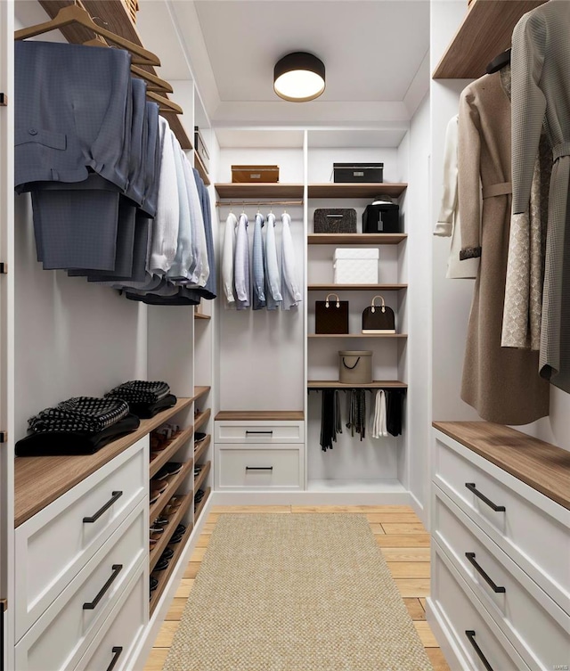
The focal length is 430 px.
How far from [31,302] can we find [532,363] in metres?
1.53

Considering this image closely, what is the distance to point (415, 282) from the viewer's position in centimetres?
282

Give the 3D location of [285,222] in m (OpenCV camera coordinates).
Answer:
(0.00, -0.79, 2.98)

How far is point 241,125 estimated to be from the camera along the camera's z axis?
117 inches

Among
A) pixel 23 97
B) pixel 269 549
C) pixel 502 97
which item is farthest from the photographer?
pixel 269 549

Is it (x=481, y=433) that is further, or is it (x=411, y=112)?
(x=411, y=112)

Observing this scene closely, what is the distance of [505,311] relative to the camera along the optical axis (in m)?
1.10

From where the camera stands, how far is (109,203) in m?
1.10

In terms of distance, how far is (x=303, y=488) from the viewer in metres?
2.90

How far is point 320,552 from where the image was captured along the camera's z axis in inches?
88.1

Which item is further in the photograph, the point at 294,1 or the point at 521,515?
the point at 294,1

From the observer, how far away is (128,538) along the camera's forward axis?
1.34 m

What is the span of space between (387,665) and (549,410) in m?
1.02

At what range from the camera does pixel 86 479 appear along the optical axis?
41.4 inches

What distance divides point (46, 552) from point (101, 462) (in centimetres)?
26

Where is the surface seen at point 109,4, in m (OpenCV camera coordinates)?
(-0.56, -1.06, 1.36)

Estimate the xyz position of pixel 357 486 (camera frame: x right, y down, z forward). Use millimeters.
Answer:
(515, 1075, 3021)

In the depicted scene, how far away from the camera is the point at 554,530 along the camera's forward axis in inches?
36.6

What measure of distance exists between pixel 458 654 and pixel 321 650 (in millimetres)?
463

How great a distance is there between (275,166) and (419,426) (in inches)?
79.4

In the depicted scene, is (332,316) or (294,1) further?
(332,316)

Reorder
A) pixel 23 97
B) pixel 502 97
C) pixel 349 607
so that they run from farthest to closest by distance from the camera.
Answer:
pixel 349 607
pixel 502 97
pixel 23 97

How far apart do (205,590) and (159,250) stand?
1498mm
